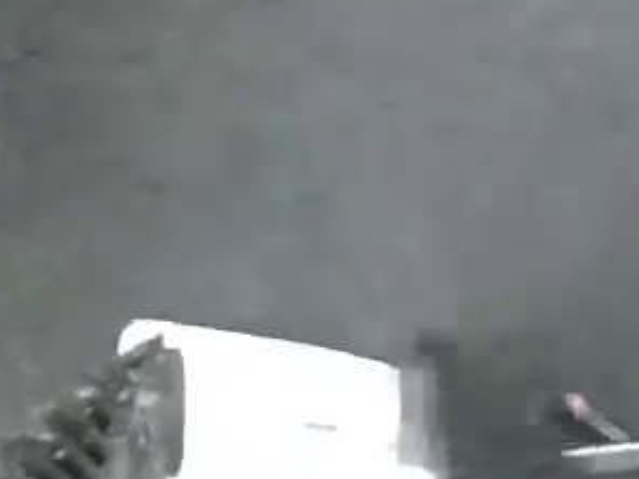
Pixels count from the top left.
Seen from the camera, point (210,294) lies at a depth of 16 cm.
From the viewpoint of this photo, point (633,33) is 16 cm away.
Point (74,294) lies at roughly 16 cm from the camera.
